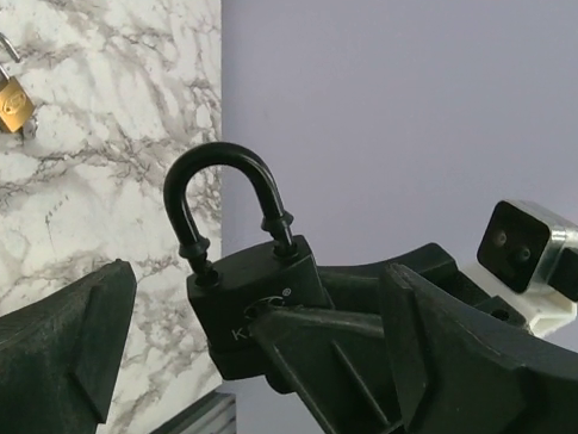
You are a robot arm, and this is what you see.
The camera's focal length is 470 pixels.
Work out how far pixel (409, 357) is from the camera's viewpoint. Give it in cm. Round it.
Looks like 12 centimetres.
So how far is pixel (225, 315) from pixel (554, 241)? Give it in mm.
approx 167 millimetres
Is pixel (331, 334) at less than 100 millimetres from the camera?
Nope
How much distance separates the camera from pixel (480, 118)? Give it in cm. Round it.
Somewhere near 73 centimetres.
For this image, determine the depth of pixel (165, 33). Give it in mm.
Around 630 millimetres.
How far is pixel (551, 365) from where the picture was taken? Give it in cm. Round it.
That's 7 centimetres.
